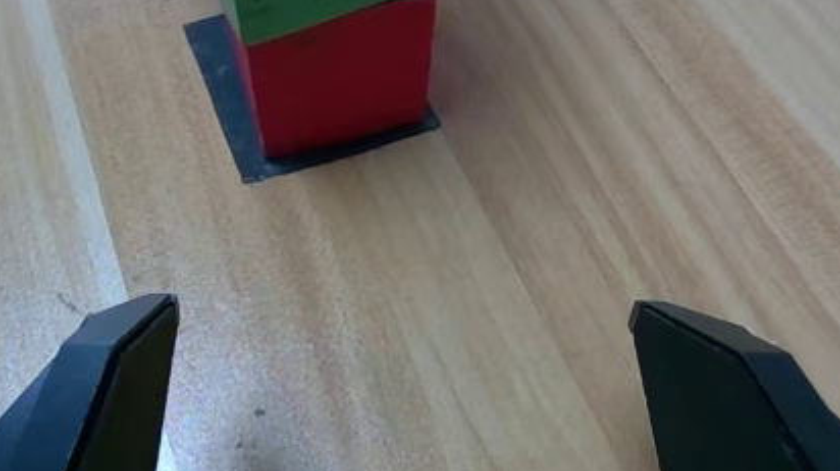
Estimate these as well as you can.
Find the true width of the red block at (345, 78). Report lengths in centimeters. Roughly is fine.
4

